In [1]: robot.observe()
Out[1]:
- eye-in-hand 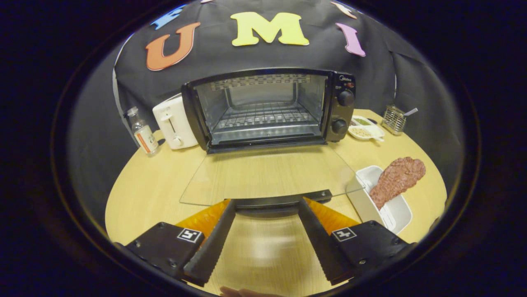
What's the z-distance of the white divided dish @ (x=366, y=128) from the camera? 13.4 inches.
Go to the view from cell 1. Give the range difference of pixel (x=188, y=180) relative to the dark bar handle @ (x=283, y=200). 3.5 inches.
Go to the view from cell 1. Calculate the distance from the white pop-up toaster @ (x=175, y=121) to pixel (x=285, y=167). 11.7 inches.
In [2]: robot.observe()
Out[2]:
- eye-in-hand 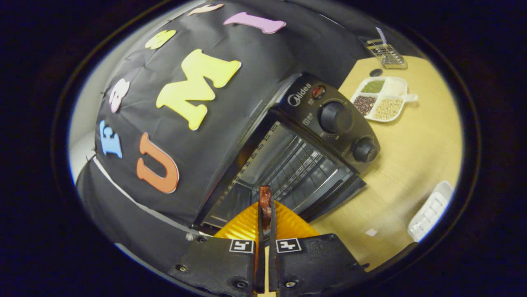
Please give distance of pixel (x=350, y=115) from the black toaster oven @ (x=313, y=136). 2.0 inches.
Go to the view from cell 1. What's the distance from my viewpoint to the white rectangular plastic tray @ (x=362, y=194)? 6.0 inches.
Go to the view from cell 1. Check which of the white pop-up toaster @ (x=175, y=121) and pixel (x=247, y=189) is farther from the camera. The white pop-up toaster @ (x=175, y=121).
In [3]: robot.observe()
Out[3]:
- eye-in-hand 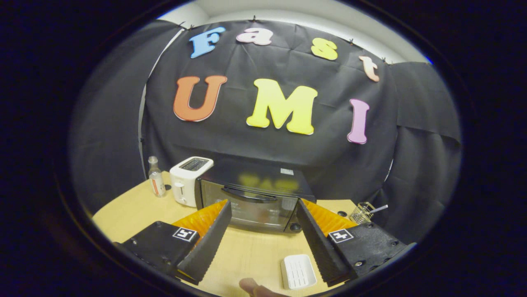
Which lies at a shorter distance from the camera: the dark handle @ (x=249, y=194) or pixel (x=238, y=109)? The dark handle @ (x=249, y=194).
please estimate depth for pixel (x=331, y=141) 26.4 inches.
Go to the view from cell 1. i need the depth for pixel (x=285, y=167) 10.2 inches.
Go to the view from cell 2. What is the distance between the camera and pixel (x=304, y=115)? 4.9 inches.
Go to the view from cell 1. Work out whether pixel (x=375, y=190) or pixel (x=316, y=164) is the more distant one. Pixel (x=316, y=164).
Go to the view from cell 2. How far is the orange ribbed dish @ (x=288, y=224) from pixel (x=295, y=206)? 6.1 inches.
